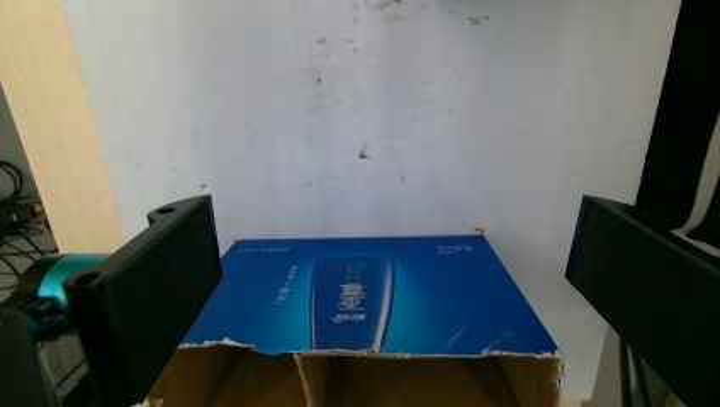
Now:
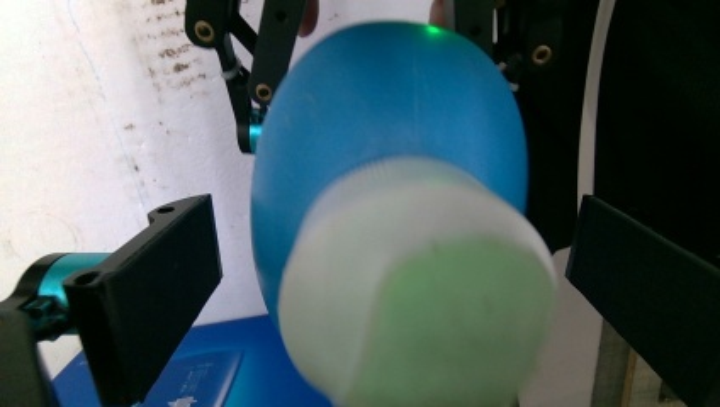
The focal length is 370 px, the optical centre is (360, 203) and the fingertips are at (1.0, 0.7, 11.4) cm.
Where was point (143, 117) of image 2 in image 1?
[336, 34]
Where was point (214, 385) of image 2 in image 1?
[377, 279]
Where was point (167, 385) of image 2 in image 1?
[331, 274]
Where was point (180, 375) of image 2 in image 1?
[341, 268]
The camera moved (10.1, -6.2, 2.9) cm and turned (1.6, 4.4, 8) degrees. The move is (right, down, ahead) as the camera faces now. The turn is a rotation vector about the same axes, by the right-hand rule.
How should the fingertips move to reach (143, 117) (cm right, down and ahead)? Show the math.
Same point in image 1: (336, 34)
Lens distortion: small
Corrected for the turn = (336, 34) rotated by (-1.6, -4.4, -8) degrees = (285, 52)
Parallax in x = 285 - 143 = 142 px
Pixels from centre = 285 - 360 = -75 px
Depth = (focal length * move right - pixels from centre * move ahead) / parallax = (370 * 10.1 - (-75) * 2.9) / 142 = (3737 - (-217.5)) / 142 = 3954.5 / 142 = 27.8 cm
Right of the camera = (x - centre x) * depth / focal length = (143 - 360) * 27.8 / 370 = -16.3 cm
Down from the camera = (y - centre y) * depth / focal length = (117 - 203) * 27.8 / 370 = -6.5 cm
From the fingertips = (right, down, depth) - fingertips = (-16.3, -6.5, 27.8) - (1.0, 0.7, 11.4) = (-17.3, -7.2, 16.4) cm
Between the fingers? no
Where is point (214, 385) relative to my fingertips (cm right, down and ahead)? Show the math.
Same point in image 1: (377, 279)
Lens distortion: small
Corrected for the turn = (377, 279) rotated by (-1.6, -4.4, -8) degrees = (360, 289)
Parallax in x = 360 - 214 = 146 px
Pixels from centre = 360 - 360 = 0 px
Depth = (focal length * move right - pixels from centre * move ahead) / parallax = (370 * 10.1 - 0 * 2.9) / 146 = (3737 - 0) / 146 = 3737 / 146 = 25.6 cm
Right of the camera ~ -10.2 cm
Down from the camera ~ 12.8 cm
From the fingertips = (right, down, depth) - fingertips = (-10.2, 12.8, 25.6) - (1.0, 0.7, 11.4) = (-11.2, 12.1, 14.2) cm
Between the fingers? no
